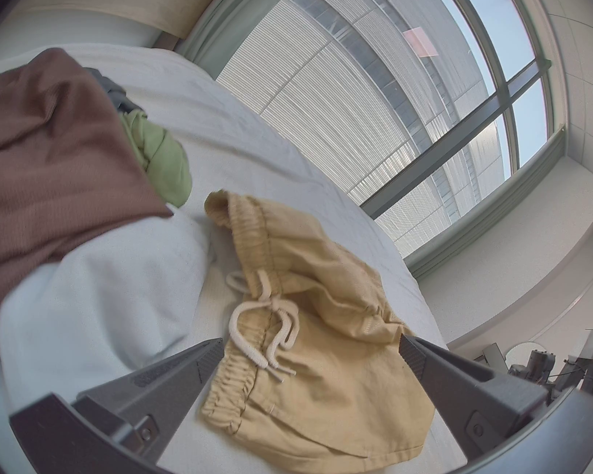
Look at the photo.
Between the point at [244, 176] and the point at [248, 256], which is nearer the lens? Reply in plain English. Pretty sure it's the point at [248, 256].
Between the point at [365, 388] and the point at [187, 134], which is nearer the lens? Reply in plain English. Pretty sure it's the point at [365, 388].
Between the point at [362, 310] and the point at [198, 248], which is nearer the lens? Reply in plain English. Pretty sure it's the point at [198, 248].
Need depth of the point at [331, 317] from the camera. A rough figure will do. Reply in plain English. That's 19 cm.
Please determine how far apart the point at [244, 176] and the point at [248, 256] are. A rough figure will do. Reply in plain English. Roughly 21 cm.
